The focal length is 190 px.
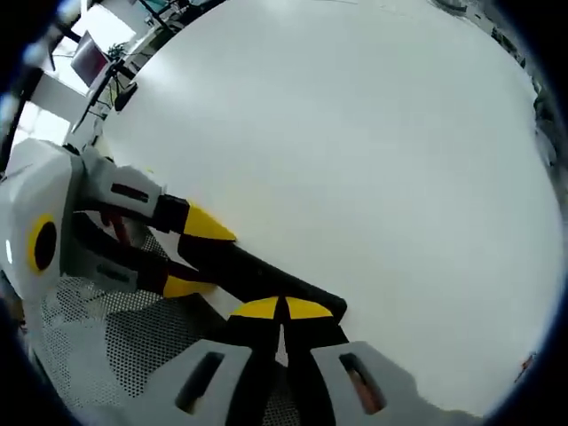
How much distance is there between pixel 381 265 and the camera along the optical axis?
0.121m

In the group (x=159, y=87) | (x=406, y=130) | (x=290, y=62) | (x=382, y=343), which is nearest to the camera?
(x=382, y=343)

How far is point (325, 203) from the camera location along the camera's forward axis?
0.139 m

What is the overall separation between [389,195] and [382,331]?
10.8 cm

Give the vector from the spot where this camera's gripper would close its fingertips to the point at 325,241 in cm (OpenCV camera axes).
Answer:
(2.0, -3.4, 0.7)

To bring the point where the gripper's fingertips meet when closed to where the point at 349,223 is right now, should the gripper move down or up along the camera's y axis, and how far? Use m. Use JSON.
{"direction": "up", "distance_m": 0.048}

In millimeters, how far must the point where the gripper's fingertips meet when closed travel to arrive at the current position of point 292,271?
15

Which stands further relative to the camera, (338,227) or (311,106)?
(311,106)

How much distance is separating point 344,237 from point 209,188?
5.06 inches

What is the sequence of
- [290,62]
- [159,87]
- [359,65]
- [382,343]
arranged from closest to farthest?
1. [382,343]
2. [359,65]
3. [290,62]
4. [159,87]

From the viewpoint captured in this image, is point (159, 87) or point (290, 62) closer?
point (290, 62)

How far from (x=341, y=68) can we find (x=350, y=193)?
0.484 feet

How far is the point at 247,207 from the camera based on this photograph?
0.155 metres

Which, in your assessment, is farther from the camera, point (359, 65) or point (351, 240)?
point (359, 65)

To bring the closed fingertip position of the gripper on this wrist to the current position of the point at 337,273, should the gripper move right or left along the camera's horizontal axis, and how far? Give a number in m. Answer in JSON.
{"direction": "right", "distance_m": 0.029}

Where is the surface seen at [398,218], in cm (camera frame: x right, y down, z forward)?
(8.7, 0.5, 12.3)

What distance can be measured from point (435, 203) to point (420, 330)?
107 mm

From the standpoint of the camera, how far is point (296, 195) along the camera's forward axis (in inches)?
5.76

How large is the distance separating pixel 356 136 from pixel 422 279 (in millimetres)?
129

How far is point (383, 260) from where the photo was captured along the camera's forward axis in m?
0.121

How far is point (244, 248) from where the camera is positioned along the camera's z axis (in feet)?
0.490

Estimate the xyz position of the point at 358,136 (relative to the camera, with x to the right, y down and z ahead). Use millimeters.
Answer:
(64, -65, 140)

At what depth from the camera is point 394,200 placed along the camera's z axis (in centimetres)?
12.5

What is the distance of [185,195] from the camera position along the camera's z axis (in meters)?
0.175

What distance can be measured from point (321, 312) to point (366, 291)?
0.056 metres

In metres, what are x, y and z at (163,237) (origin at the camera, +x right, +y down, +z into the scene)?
(-0.126, 0.026, 0.168)

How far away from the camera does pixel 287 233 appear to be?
0.469 ft
